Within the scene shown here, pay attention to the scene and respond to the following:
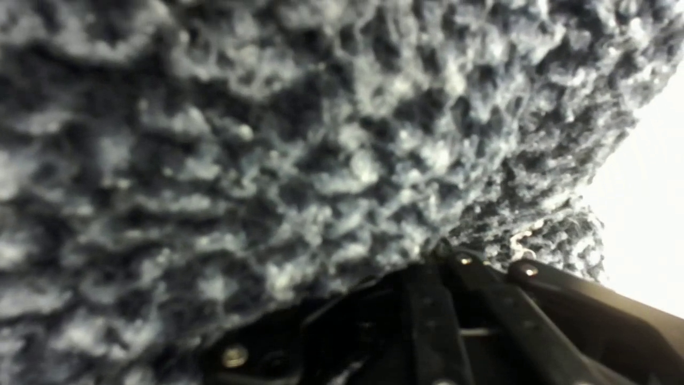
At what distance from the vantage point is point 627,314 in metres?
0.098

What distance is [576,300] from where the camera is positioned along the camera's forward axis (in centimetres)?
10.6

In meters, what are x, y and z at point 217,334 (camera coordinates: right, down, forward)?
(-0.027, 0.030, 0.084)

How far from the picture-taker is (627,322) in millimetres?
97

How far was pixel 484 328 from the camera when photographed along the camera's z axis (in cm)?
9.7

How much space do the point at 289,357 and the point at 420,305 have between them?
0.034 meters

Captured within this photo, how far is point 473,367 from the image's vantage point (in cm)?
8.4

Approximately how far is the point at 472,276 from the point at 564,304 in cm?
2.5

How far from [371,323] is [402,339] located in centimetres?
3.2

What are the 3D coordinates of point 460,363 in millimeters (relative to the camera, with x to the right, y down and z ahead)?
(22, 32, 75)

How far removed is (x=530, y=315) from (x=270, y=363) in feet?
0.200

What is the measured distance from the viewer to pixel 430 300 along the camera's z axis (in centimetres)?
9.8

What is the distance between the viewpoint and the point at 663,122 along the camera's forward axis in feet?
0.889

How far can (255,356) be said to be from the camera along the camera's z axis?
86 mm

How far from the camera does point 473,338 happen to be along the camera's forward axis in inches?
3.66

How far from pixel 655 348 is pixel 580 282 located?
24 millimetres

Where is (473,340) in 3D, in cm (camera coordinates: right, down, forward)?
(3.0, 3.4, 9.2)
